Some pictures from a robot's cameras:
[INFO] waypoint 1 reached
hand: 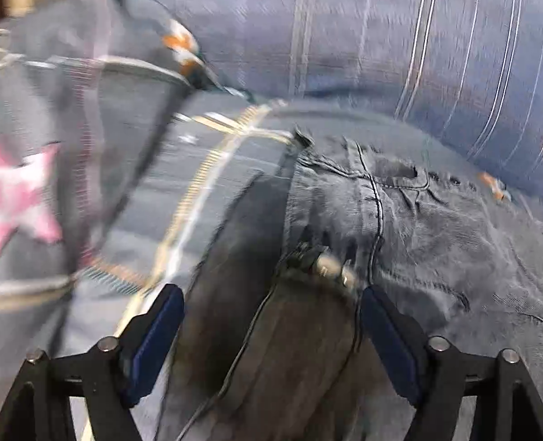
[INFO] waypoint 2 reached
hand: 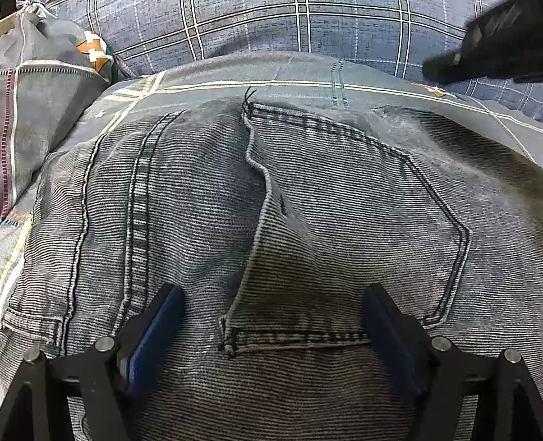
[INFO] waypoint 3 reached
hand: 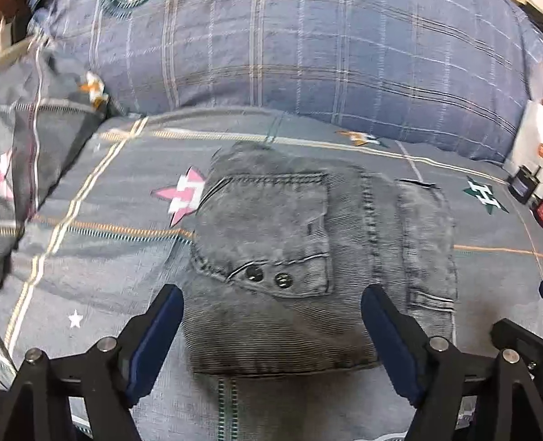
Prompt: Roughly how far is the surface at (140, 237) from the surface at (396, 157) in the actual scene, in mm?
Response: 409 millimeters

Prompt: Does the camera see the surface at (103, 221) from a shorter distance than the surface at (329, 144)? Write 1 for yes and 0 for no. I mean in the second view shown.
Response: 1

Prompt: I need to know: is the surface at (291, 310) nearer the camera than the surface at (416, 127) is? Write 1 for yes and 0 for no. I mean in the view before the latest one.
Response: 1

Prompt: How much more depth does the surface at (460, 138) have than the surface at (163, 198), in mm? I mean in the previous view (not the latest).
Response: 64 millimeters

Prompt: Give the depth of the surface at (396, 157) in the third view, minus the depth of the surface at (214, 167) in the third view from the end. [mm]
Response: 179 millimeters

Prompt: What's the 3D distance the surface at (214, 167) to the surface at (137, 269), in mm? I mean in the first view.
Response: 120 millimeters

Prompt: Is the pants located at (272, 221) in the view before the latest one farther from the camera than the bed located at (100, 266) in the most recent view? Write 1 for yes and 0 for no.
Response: 0

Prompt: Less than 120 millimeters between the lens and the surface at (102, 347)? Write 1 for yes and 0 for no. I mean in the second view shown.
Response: 1

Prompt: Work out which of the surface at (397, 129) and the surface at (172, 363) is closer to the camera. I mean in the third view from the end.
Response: The surface at (172, 363)

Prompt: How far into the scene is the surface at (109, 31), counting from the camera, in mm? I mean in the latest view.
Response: 363 millimeters

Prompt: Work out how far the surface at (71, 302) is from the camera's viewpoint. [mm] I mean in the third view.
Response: 209 millimeters

